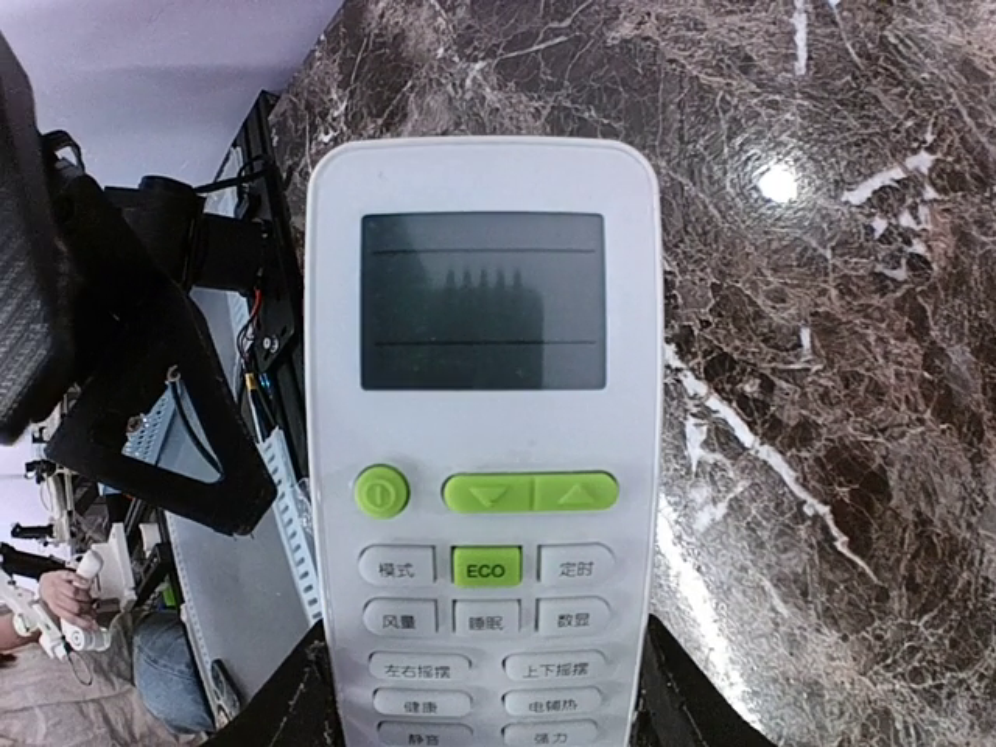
- Standing equally far from each, which of the green ECO key at (487,567) or the grey-green display would call for the shorter focal length to fill the shot?
- the grey-green display
- If you rescaled a life-size picture of the round green button at (382,492) to the real size of the grey-green display, would it get smaller?
- no
